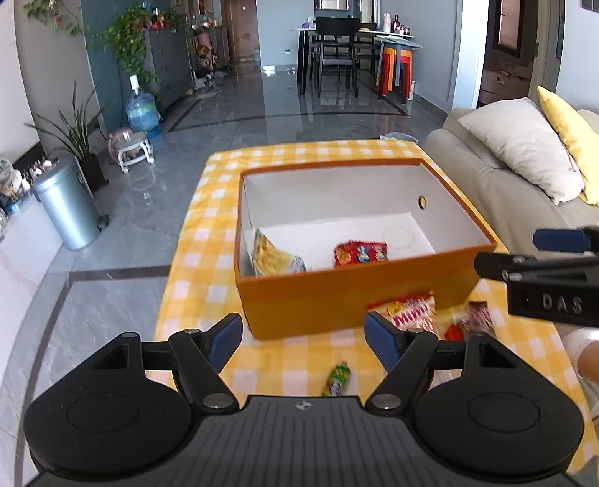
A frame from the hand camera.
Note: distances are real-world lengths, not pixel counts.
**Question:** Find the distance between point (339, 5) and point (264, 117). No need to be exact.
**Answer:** My estimate is 3.4 m.

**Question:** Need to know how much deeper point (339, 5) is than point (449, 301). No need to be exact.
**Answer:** Point (339, 5) is farther by 3.2 m.

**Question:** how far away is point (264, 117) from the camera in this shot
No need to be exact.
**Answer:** 2.2 m.

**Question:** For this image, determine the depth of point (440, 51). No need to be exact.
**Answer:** Depth: 1.9 m.

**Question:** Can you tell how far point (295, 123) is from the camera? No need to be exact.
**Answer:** Point (295, 123) sits about 2.1 m away.

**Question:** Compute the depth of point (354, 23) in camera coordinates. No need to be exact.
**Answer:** It's roughly 2.1 m from the lens.

